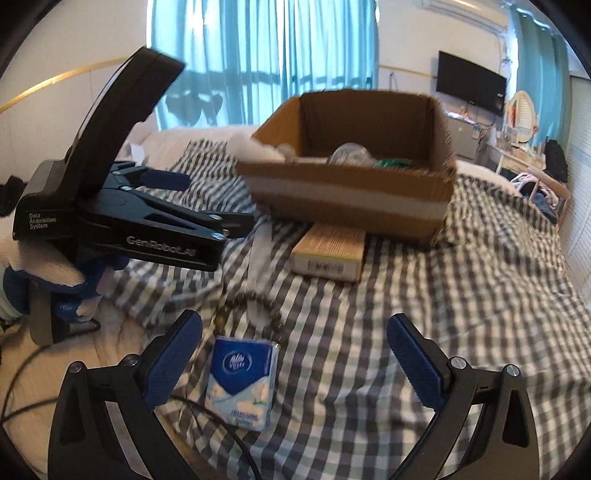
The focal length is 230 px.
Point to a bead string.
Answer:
[255, 307]

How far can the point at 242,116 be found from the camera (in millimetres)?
1394

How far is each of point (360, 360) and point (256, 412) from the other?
94mm

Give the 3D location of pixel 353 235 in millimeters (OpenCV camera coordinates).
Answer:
(68, -14, 264)

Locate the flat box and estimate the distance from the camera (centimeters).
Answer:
(329,251), 22.8 centimeters

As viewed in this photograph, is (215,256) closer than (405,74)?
Yes

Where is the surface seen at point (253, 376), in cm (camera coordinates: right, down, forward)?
(-3.0, 9.3, 14.3)

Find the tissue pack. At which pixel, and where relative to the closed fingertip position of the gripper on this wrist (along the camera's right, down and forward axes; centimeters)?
(242, 384), offset (-4.0, 6.2, 1.0)

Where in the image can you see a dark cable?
[219, 421]

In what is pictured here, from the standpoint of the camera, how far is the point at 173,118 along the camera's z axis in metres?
0.933

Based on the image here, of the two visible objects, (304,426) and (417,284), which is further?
(417,284)

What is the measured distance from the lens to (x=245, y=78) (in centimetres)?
129.7

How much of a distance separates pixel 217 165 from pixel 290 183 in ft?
1.023

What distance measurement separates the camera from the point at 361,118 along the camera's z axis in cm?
35.8

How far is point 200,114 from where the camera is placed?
3.458 ft

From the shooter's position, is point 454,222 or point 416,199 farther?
point 454,222

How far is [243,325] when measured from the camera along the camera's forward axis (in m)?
0.203

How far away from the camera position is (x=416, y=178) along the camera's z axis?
190 millimetres

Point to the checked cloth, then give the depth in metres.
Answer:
[425, 303], 0.197 metres

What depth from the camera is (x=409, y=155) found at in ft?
1.234

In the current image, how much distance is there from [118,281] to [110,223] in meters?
0.147

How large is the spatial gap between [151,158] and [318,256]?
581mm
